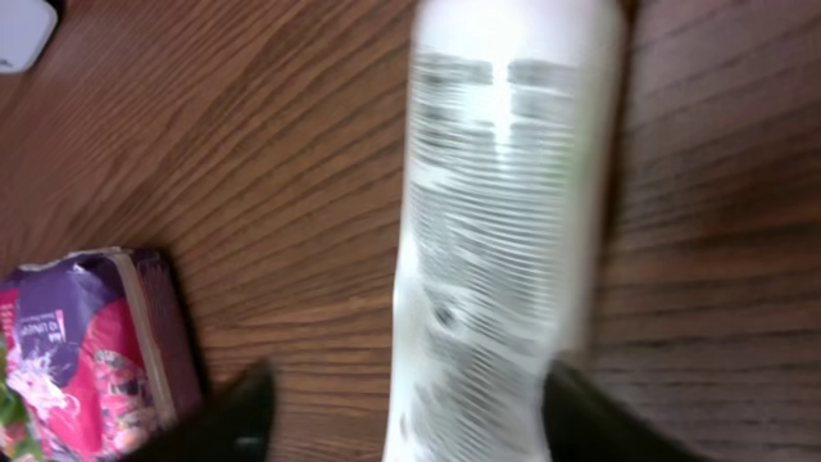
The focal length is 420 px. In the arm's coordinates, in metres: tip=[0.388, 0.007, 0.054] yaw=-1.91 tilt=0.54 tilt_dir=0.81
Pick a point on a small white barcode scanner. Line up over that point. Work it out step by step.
Small white barcode scanner: at (21, 44)
Where the gripper would land: (480, 306)
Offset right in the image ≈ -0.317 m
Offset up in the image ≈ 0.114 m
Image right, in the arm's axes = (cos(yaw), sin(yaw)) = (cos(-1.91), sin(-1.91)) = (-0.333, -0.943)
Image up, in the arm's axes = (-sin(yaw), cos(yaw)) = (0.943, -0.333)
Move = offset right * image right + offset up * image up = -0.317 * (-0.333, -0.943) + 0.114 * (0.943, -0.333) = (0.213, 0.261) m
Target = tip + move = (0.388, 0.007) + (0.213, 0.261) = (0.601, 0.268) m
Length of the move = sqrt(0.213^2 + 0.261^2) = 0.337 m
Lined up before moving (within 0.02 m)? 0.337 >= 0.02, so no
